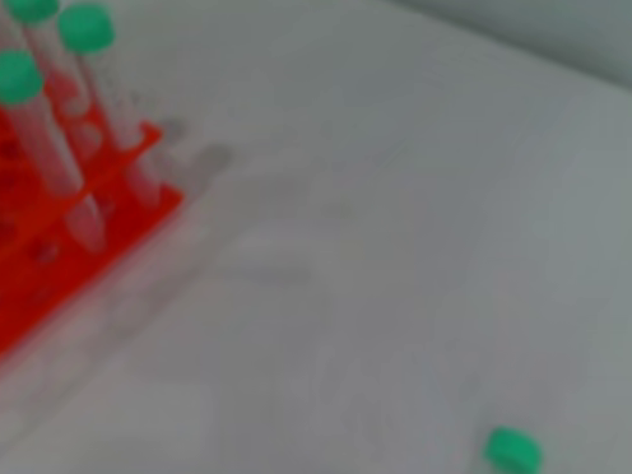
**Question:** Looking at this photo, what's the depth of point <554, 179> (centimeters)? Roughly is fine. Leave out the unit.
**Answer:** 40

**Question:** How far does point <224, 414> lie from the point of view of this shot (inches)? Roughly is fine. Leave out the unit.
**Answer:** 13

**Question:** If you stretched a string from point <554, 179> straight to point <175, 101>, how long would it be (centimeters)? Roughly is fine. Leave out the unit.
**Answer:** 22

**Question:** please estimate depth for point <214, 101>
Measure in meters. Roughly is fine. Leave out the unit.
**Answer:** 0.45

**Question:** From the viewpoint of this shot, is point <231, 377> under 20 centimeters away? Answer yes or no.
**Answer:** no

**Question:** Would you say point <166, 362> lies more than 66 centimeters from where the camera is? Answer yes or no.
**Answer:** no

